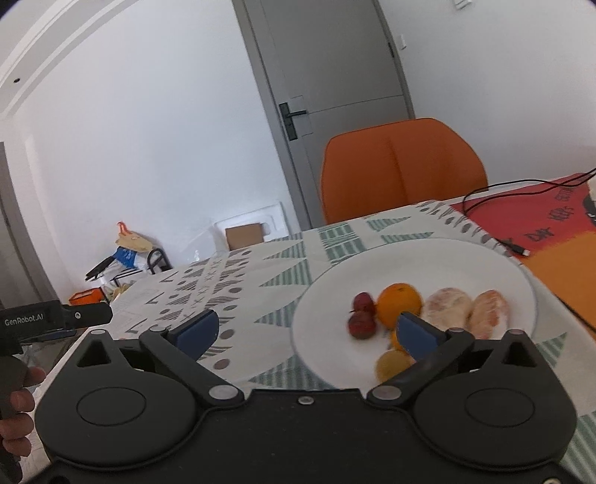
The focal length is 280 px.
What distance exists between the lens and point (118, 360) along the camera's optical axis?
60mm

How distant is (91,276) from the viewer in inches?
63.77

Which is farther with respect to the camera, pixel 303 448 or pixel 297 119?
pixel 297 119

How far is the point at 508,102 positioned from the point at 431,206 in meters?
0.659

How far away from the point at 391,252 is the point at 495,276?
0.120m

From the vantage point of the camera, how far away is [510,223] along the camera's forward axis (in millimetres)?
346

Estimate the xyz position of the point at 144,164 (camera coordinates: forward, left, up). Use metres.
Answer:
(1.621, 1.116, 0.560)

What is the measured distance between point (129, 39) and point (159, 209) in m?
1.327

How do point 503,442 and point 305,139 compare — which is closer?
point 503,442

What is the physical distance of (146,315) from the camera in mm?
389

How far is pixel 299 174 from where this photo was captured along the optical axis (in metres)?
1.669

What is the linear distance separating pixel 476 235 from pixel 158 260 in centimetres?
193.0

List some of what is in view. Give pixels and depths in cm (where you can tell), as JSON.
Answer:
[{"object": "white plate", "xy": [421, 256], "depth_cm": 28.2}, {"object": "yellow fruit", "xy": [391, 363], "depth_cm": 17.2}, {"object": "black cable", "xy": [522, 185]}]

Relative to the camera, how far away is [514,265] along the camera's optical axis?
198 millimetres

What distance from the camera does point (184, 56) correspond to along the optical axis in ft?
4.447

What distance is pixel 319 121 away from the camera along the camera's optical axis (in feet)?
5.086

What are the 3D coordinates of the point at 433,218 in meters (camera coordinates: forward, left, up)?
(0.415, -0.205, 0.044)

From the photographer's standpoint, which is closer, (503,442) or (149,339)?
(503,442)
